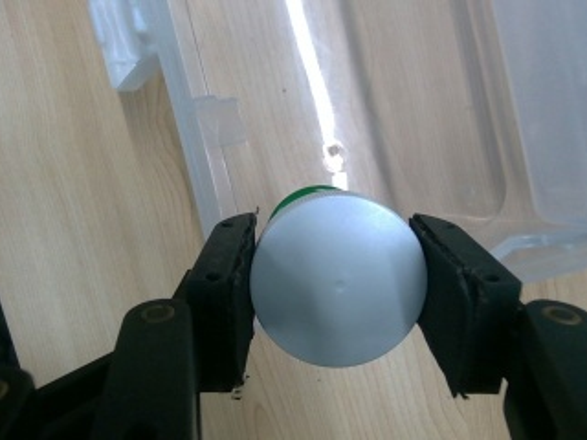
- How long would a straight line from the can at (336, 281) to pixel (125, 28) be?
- I'd say 15.4 cm.
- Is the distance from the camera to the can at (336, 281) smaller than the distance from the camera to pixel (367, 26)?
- yes
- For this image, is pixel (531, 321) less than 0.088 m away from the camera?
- yes
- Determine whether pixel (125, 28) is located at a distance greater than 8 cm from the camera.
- yes
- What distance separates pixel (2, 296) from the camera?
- 24.2 cm, roughly.
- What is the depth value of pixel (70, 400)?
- Maybe 6.4 cm.
